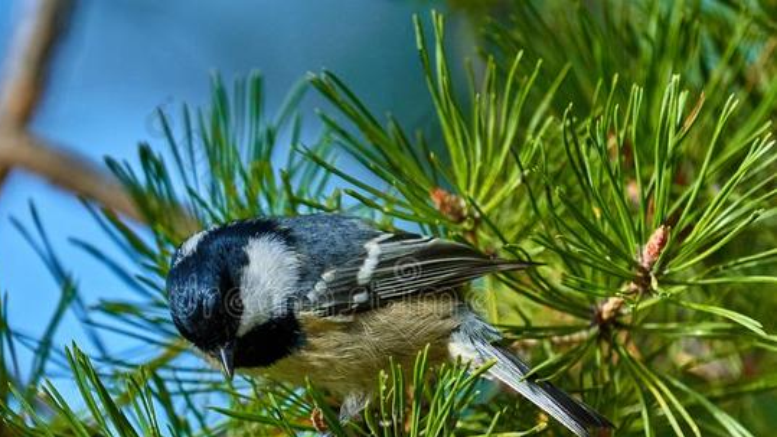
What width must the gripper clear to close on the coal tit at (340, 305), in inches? 1.5 in
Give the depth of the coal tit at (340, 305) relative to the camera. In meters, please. 0.361 m
